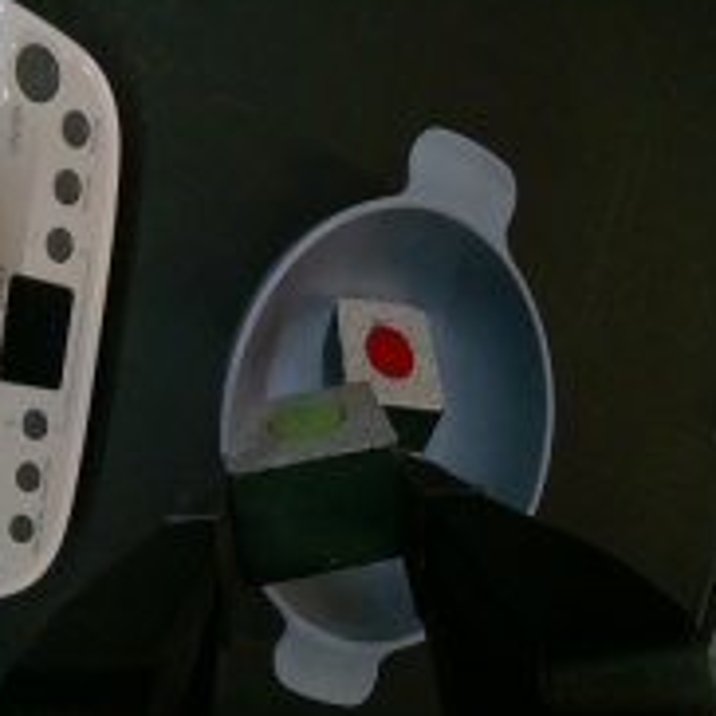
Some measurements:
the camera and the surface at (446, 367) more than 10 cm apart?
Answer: yes
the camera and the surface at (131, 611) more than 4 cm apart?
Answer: yes
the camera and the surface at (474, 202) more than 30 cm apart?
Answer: no
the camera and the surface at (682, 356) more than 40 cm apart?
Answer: no
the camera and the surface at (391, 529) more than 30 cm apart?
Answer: no
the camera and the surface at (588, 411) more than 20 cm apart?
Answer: yes
